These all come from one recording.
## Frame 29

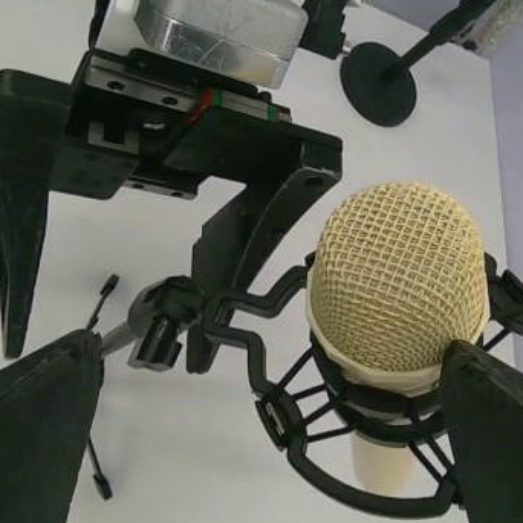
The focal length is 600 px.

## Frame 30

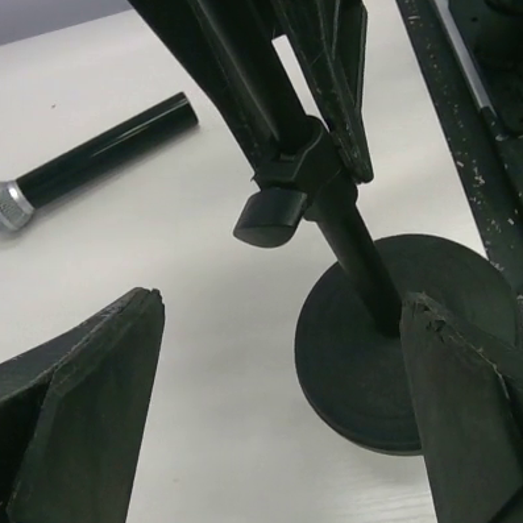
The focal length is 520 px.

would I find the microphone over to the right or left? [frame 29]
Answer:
right
